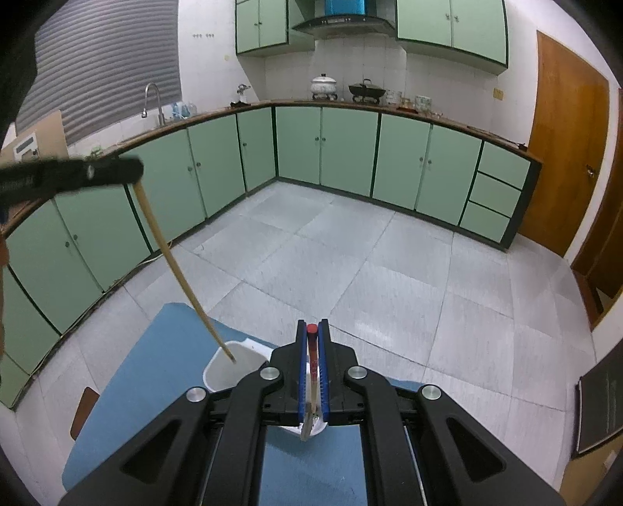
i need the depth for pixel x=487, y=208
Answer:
It's 53.4 inches away.
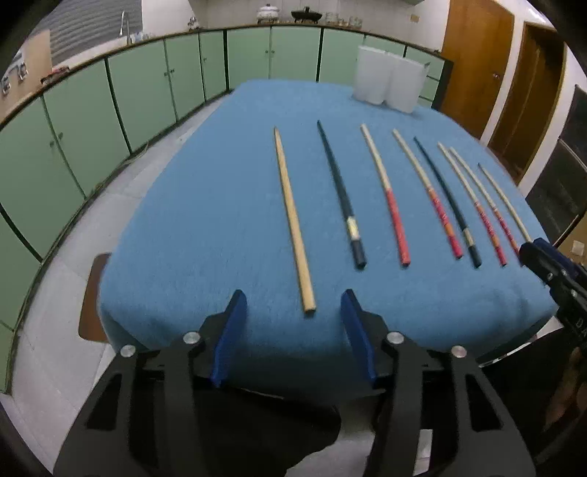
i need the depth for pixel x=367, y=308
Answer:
It's 5.2 inches away.
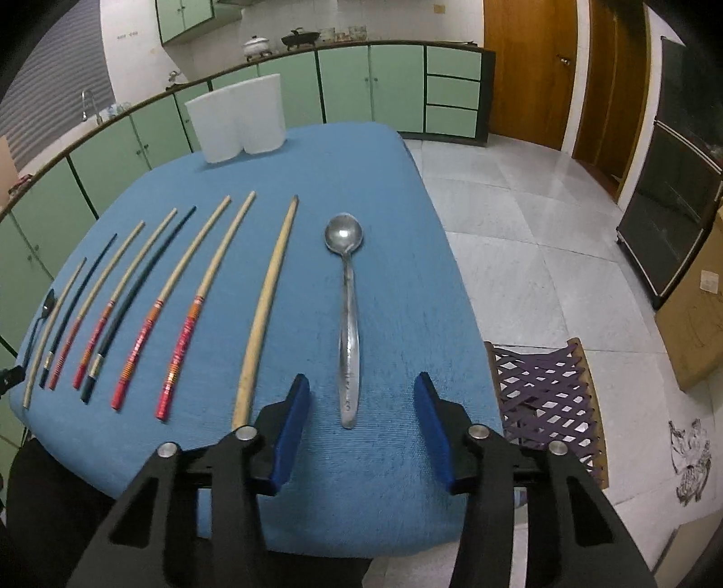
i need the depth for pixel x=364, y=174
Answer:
It's 10.8 inches away.
